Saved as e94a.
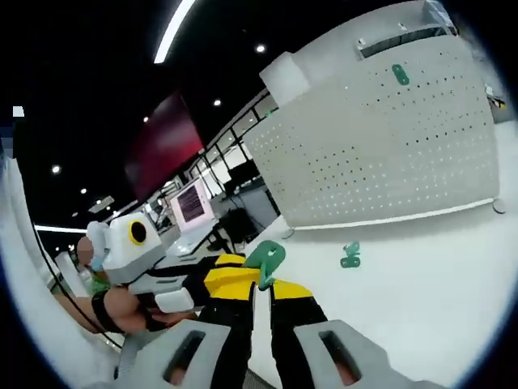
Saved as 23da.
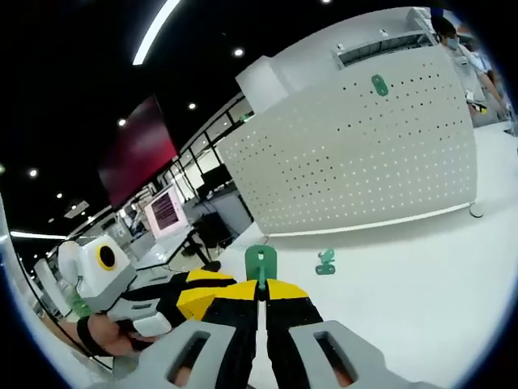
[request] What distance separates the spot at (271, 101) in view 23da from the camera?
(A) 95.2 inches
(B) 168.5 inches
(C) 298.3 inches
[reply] A
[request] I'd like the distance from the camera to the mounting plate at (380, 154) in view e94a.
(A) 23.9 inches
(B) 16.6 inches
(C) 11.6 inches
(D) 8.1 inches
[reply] C
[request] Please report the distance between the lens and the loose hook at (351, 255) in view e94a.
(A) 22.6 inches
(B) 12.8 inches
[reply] B
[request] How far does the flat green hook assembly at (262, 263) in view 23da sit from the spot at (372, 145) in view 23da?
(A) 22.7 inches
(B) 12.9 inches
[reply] B
